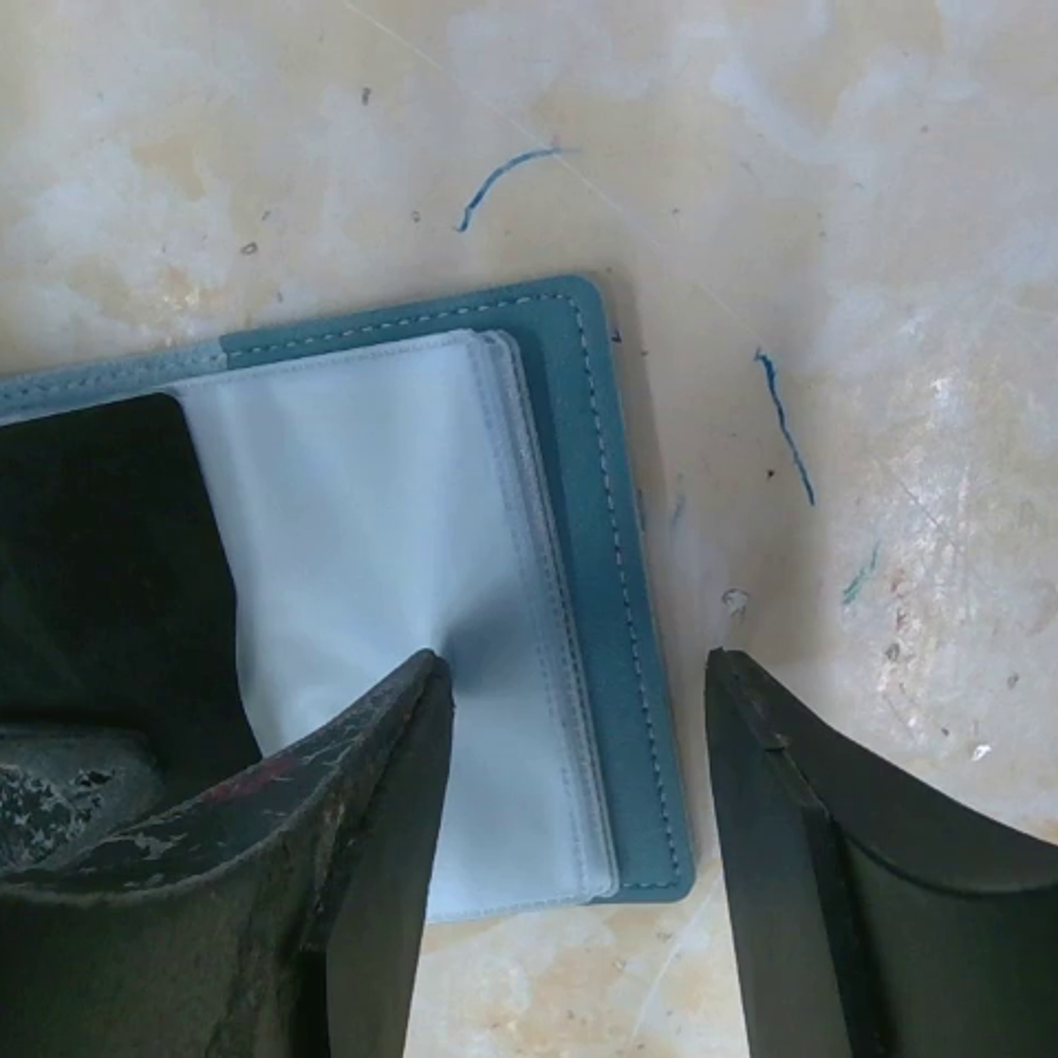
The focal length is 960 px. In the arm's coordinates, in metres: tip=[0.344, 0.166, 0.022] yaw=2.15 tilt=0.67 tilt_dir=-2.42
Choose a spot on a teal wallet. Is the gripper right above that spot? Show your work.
Teal wallet: at (549, 309)
Spot straight below the gripper: (583, 660)
Offset right in the image: about -0.005 m
Offset up in the image: about 0.053 m
Image right, in the arm's axes = (cos(yaw), sin(yaw)) = (cos(2.15), sin(2.15)) = (-0.547, 0.837)
Image up, in the arm's axes = (-sin(yaw), cos(yaw)) = (-0.837, -0.547)
Move = offset right * image right + offset up * image up = -0.005 * (-0.547, 0.837) + 0.053 * (-0.837, -0.547) = (-0.042, -0.033) m
Goal = tip + move = (0.344, 0.166) + (-0.042, -0.033) = (0.302, 0.133) m
Length of the move = sqrt((-0.042)^2 + (-0.033)^2) = 0.053 m
Lined up (within 0.02 m)? 0.053 >= 0.02, so no
